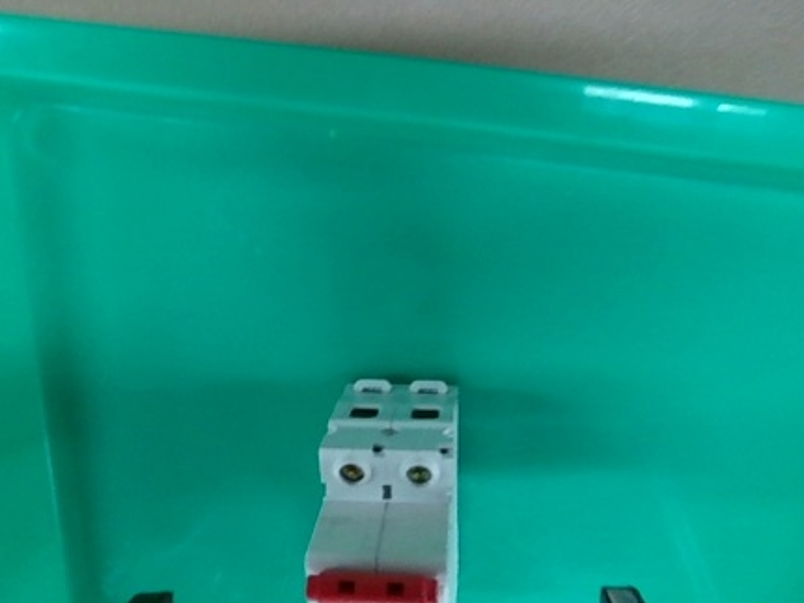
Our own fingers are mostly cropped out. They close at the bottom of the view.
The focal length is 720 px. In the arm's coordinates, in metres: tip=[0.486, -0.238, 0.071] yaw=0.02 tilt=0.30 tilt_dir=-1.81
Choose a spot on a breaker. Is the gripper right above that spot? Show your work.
Breaker: pixel (383, 542)
Going straight down, the gripper lands at: (394, 563)
Offset right in the image ≈ -0.004 m
Offset up in the image ≈ 0.000 m
Image right, in the arm's axes = (cos(yaw), sin(yaw)) = (cos(0.02), sin(0.02)) = (1.000, 0.020)
Image up, in the arm's axes = (-sin(yaw), cos(yaw)) = (-0.020, 1.000)
Move = offset right × image right + offset up × image up = -0.004 × (1.000, 0.020) + 0.000 × (-0.020, 1.000) = (-0.004, 0.000) m
Target = tip + move = (0.486, -0.238) + (-0.004, 0.000) = (0.482, -0.238) m
Length of the move = √((-0.004)² + 0.000²) = 0.004 m
Lined up (within 0.02 m)? 0.004 < 0.02, so yes
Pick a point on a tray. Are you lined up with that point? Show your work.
Tray: pixel (726, 325)
Going straight down, the gripper lands at: (394, 563)
Offset right in the image ≈ 0.092 m
Offset up in the image ≈ 0.039 m
Image right, in the arm's axes = (cos(yaw), sin(yaw)) = (cos(0.02), sin(0.02)) = (1.000, 0.020)
Image up, in the arm's axes = (-sin(yaw), cos(yaw)) = (-0.020, 1.000)
Move = offset right × image right + offset up × image up = 0.092 × (1.000, 0.020) + 0.039 × (-0.020, 1.000) = (0.091, 0.041) m
Target = tip + move = (0.486, -0.238) + (0.091, 0.041) = (0.577, -0.197) m
Length of the move = √(0.091² + 0.041²) = 0.100 m
Lined up (within 0.02 m)? 0.100 ≥ 0.02, so no
